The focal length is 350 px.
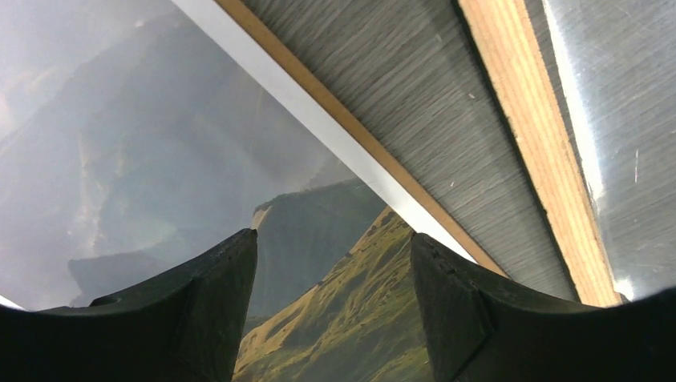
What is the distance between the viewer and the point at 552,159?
0.130 metres

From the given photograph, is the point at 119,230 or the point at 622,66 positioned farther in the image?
the point at 119,230

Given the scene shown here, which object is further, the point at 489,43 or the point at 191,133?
the point at 191,133

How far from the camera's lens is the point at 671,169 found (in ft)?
0.479

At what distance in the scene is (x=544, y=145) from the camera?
12.7 centimetres

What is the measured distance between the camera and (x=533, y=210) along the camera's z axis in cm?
16.5

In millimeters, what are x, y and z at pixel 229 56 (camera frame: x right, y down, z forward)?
(-43, -54, 138)

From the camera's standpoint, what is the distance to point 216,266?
3.92 inches

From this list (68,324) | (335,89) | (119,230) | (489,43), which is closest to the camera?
(68,324)

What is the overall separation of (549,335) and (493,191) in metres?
0.120

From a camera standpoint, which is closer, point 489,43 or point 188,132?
point 489,43

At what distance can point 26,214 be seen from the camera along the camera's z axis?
20.4 cm

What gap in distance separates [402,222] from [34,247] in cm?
23.4

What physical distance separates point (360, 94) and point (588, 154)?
0.101 meters

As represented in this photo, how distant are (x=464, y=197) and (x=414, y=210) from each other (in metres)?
0.024

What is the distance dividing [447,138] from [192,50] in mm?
112

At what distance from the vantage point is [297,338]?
0.802 ft

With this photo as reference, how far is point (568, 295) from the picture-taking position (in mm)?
193

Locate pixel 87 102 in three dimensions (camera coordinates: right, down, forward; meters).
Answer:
(-0.115, -0.041, 0.158)

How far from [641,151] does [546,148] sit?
5.2 cm

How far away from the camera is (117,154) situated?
0.173m

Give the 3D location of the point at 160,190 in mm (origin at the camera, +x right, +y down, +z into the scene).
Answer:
(-94, 0, 182)

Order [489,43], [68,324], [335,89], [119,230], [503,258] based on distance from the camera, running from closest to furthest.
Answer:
[68,324], [489,43], [335,89], [503,258], [119,230]
